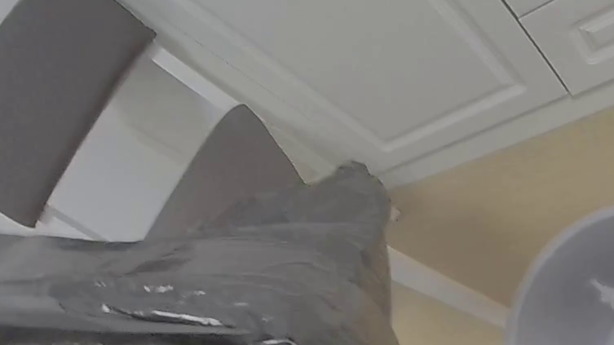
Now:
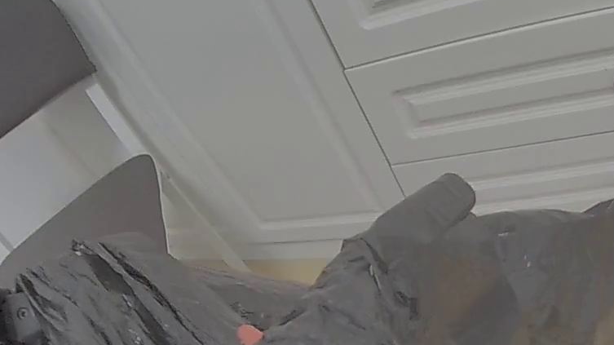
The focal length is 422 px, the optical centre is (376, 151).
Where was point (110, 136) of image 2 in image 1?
[195, 99]
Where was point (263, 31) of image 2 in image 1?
out of view
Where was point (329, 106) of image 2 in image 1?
out of view
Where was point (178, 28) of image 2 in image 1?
out of view
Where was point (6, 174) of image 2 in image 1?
[106, 189]
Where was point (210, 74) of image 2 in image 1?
out of view
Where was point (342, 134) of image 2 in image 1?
out of view
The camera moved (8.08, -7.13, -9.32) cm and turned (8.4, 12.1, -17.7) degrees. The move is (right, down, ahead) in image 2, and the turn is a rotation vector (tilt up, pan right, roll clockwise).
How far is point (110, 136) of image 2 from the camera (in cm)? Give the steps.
Match in image 1: (195, 99)
Lens distortion: too large to triangulate
Estimated depth ≈ 79.7 cm
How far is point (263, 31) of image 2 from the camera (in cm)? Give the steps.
Match in image 1: out of view, so can't triangulate
Estimated depth ≈ 55.4 cm
